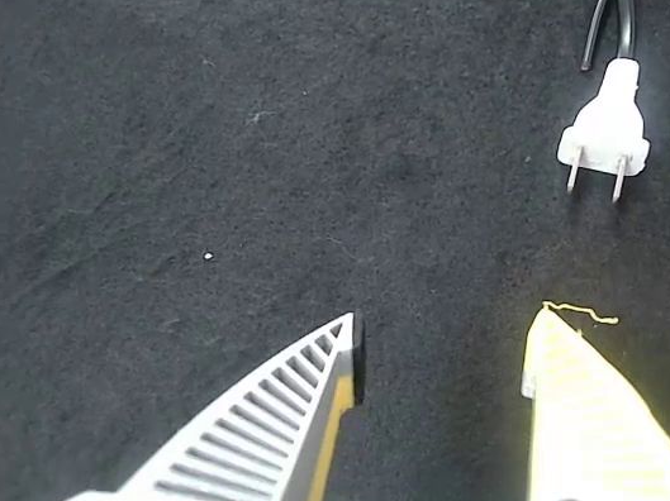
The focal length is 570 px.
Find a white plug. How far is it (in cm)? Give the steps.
Location: (604, 141)
Edge pixels: (580, 111), (646, 156)
Size in pixels = √((646 − 580)² + (156 − 111)²) = 80 px
Actual size ≈ 2.3 cm
Distance from the camera = focal length × actual size ÷ size in pixels = 570 × 2.3 ÷ 80 = 16.4 cm
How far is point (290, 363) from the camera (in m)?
0.11
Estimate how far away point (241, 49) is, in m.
0.20
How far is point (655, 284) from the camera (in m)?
0.16
